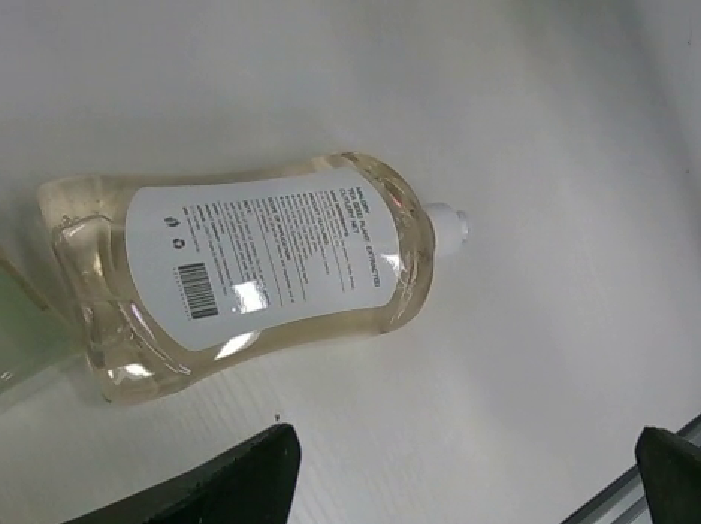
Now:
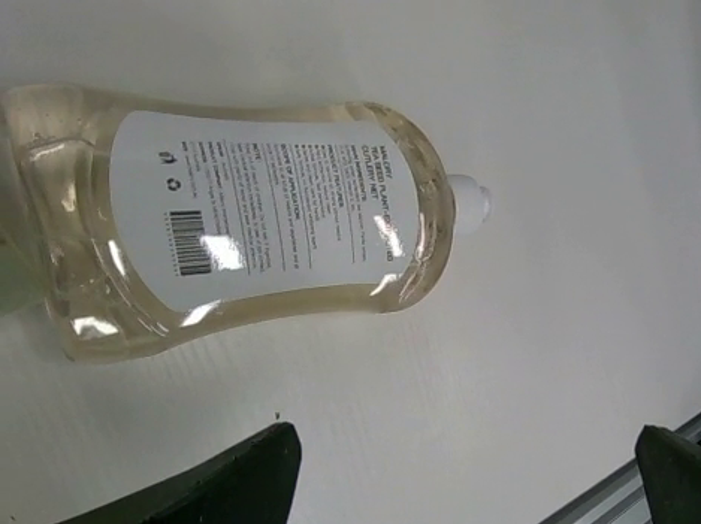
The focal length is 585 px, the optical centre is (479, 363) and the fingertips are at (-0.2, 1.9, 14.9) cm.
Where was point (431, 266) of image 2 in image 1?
[416, 287]
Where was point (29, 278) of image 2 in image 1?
[68, 335]
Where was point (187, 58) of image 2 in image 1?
[186, 138]
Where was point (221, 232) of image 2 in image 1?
[223, 278]
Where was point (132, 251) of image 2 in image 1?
[149, 303]
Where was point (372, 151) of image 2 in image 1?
[350, 192]
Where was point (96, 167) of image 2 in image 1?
[114, 238]
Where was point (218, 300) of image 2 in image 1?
[229, 338]
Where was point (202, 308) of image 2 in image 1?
[215, 346]
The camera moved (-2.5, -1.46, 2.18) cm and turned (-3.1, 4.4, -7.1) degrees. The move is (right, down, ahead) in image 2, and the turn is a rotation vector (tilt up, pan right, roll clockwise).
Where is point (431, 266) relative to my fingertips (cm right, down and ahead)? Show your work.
In image 1: (416, 287)
Lens distortion: small
Without the rotation = (416, 287) rotated by (3.1, -4.4, 7.1) degrees = (382, 243)
Disparity in x = 382 - 431 = -49 px
Pixels from centre = 382 - 479 = -97 px
Depth = (focal length * move right - pixels from centre * move ahead) / disparity = (585 * (-2.5) - (-97) * 2.18) / (-49) = (-1462.5 - (-211.46)) / (-49) = -1251.04 / (-49) = 25.5 cm
Right of the camera = (x - centre x) * depth / focal length = (431 - 479) * 25.5 / 585 = -2.1 cm
Down from the camera = (y - centre y) * depth / focal length = (266 - 363) * 25.5 / 585 = -4.2 cm
From the fingertips = (right, down, depth) - fingertips = (-2.1, -4.2, 25.5) - (-0.2, 1.9, 14.9) = (-1.9, -6.1, 10.6) cm
Between the fingers? no
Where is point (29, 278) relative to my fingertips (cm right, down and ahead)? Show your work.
In image 1: (68, 335)
Lens distortion: small
Without the rotation = (68, 335) rotated by (3.1, -4.4, 7.1) degrees = (3, 244)
Disparity in y = 244 - 278 = -34 px
Pixels from centre = 244 - 363 = -119 px
Depth = (focal length * move down - pixels from centre * move ahead) / disparity = (585 * (-1.46) - (-119) * 2.18) / (-34) = (-854.1 - (-259.42)) / (-34) = -594.68 / (-34) = 17.5 cm
Right of the camera ~ -13.7 cm
Down from the camera ~ -2.6 cm
From the fingertips = (right, down, depth) - fingertips = (-13.7, -2.6, 17.5) - (-0.2, 1.9, 14.9) = (-13.5, -4.5, 2.6) cm
Between the fingers? no
